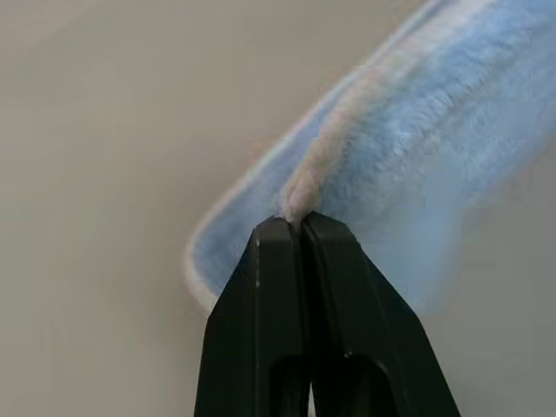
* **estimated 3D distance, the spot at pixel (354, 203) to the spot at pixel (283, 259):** 3.4 centimetres.
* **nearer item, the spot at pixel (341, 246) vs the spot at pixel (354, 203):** The spot at pixel (341, 246).
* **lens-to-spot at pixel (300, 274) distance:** 7.2 centimetres.
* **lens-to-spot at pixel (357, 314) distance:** 6.6 centimetres.
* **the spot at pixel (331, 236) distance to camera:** 7.9 centimetres.
